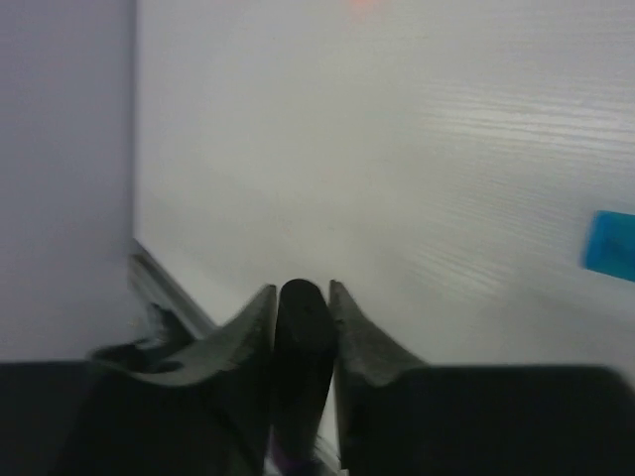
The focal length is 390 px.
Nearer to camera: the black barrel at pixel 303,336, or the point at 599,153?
The black barrel at pixel 303,336
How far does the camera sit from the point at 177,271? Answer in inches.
22.1 in
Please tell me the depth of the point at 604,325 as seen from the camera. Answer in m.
0.171 m
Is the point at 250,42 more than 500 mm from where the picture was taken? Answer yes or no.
No
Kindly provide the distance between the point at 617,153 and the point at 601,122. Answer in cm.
1.5 cm
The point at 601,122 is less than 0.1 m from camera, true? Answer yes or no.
No
